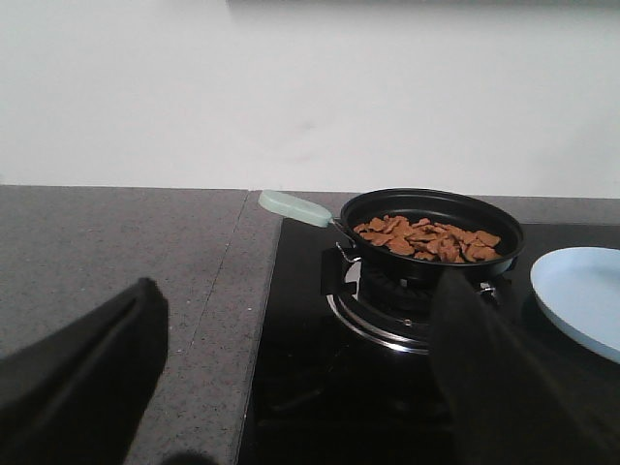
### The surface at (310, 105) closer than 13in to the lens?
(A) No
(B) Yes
A

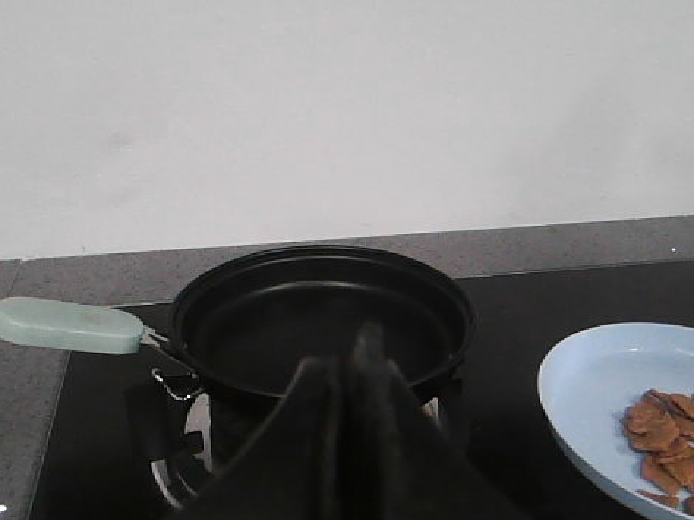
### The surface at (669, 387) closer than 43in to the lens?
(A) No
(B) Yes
B

